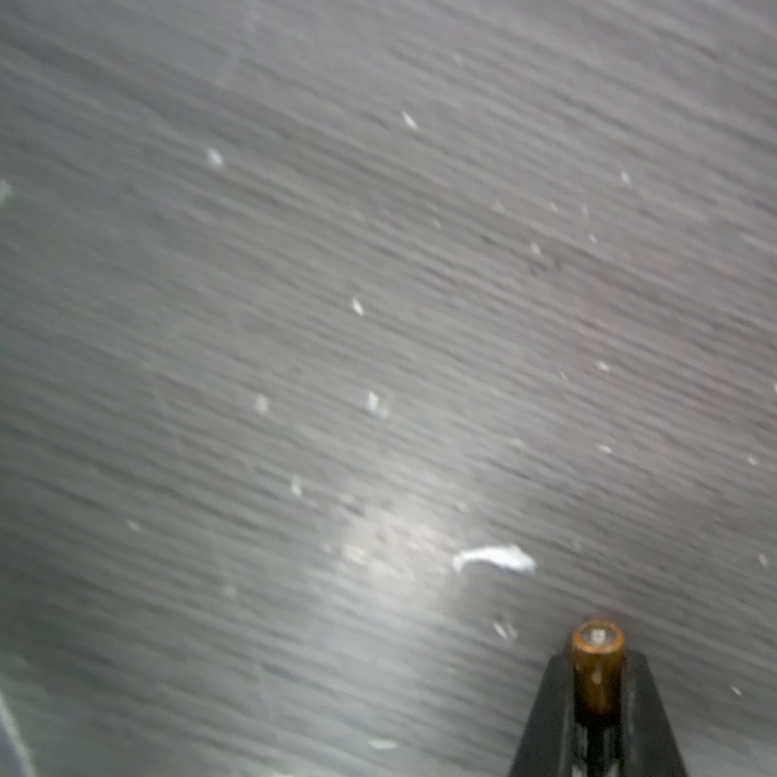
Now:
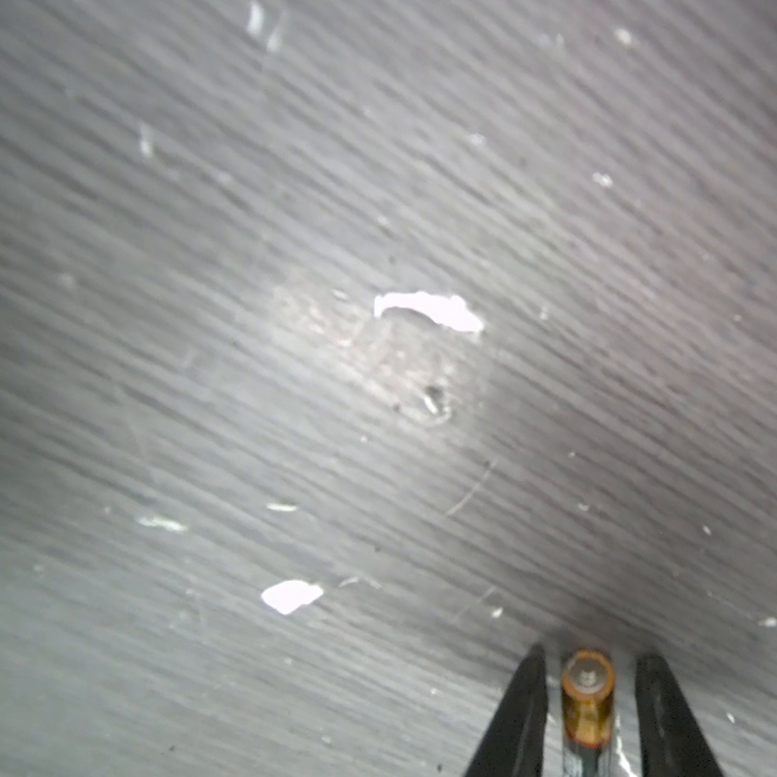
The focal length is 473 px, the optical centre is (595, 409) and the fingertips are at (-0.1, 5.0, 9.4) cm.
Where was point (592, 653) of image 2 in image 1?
out of view
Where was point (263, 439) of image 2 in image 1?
[370, 686]
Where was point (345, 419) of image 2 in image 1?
[435, 655]
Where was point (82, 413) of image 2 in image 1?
[227, 693]
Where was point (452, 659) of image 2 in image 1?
out of view
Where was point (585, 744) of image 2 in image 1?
out of view
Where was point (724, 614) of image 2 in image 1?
[772, 768]
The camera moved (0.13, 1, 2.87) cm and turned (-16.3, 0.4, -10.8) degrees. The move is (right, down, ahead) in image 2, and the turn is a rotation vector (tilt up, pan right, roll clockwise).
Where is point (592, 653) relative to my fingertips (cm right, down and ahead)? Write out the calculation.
Match in image 1: out of view, so can't triangulate
Depth by eye ≈ 9.3 cm
Right of the camera ≈ -0.1 cm
Down from the camera ≈ 4.5 cm
Offset = (right, down, depth) - fingertips = (-0.1, 4.5, 9.3) - (-0.1, 5.0, 9.4) = (0.0, -0.5, -0.1) cm
Between the fingers? yes
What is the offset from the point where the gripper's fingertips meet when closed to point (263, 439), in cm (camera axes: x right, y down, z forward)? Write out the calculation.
Match in image 1: (370, 686)
Lens distortion: small
Without the rotation = (370, 686) rotated by (16.3, -0.4, 10.8) degrees = (357, 488)
Disparity in x = 357 - 263 = 94 px
Pixels from centre = 357 - 595 = -238 px
Depth = (focal length * move right - pixels from centre * move ahead) / disparity = (473 * 0.13 - (-238) * 2.87) / 94 = (61.49 - (-683.06)) / 94 = 744.55 / 94 = 7.9 cm
Right of the camera = (x - centre x) * depth / focal length = (263 - 595) * 7.9 / 473 = -5.5 cm
Down from the camera = (y - centre y) * depth / focal length = (439 - 409) * 7.9 / 473 = 0.5 cm
Offset = (right, down, depth) - fingertips = (-5.5, 0.5, 7.9) - (-0.1, 5.0, 9.4) = (-5.4, -4.5, -1.5) cm
Between the fingers? no
